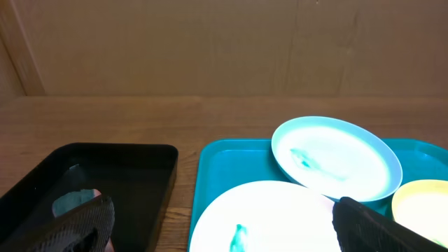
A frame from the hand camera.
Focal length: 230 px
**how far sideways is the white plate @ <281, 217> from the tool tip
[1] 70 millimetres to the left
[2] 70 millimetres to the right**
[2]

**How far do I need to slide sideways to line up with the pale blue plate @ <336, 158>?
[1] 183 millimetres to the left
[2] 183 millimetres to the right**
[2]

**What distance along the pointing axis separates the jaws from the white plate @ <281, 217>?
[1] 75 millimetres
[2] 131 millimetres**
[2]

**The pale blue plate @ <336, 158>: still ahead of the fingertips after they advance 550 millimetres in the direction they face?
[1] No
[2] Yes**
[1]

